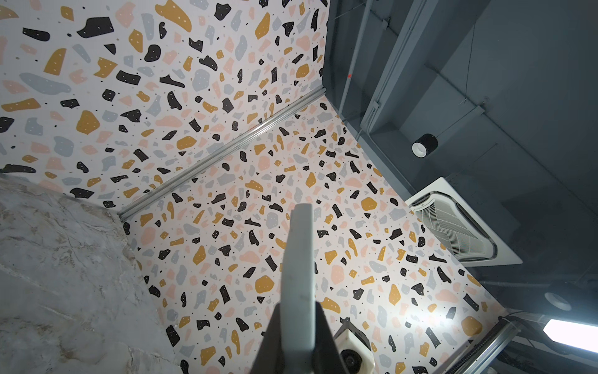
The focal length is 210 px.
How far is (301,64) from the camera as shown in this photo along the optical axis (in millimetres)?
792

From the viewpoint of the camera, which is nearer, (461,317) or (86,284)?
(86,284)

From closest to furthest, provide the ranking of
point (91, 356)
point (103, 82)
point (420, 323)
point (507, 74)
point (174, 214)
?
point (91, 356) → point (103, 82) → point (420, 323) → point (174, 214) → point (507, 74)

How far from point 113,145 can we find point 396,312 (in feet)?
3.292

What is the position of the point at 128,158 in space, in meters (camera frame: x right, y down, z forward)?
(-0.506, -0.110, 0.637)

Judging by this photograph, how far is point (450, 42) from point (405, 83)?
20.04 inches

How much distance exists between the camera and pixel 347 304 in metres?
0.735

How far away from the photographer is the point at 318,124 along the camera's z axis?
93.3 cm

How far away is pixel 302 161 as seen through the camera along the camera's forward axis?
890mm

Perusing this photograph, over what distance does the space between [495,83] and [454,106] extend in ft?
1.376

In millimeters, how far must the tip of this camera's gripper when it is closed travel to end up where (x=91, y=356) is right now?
551

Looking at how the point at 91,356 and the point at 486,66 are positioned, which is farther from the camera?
the point at 486,66

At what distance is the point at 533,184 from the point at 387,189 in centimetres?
235.7

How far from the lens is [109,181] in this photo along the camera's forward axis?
0.656 m

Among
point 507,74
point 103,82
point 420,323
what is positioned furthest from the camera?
point 507,74

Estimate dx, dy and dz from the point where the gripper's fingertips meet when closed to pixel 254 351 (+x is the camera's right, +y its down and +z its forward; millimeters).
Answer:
(-130, 414, 584)

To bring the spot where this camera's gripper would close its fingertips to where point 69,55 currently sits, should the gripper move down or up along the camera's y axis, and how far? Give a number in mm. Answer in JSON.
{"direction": "up", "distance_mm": 304}

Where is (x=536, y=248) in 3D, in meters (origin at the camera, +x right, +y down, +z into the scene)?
(2.275, 0.445, 1.975)

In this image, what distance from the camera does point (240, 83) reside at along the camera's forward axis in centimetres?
68.6

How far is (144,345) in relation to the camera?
527mm

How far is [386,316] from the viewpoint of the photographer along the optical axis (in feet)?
2.372

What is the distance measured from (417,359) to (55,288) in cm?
96.3

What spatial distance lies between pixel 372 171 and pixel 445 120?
7.752 ft

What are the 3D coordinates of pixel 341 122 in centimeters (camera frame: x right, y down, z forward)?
(20.9, -31.5, 94.5)

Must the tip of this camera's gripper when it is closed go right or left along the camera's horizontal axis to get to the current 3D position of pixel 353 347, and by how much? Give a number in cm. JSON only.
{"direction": "right", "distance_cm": 5.0}

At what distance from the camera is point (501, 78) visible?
1930mm

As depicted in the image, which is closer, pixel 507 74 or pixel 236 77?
pixel 236 77
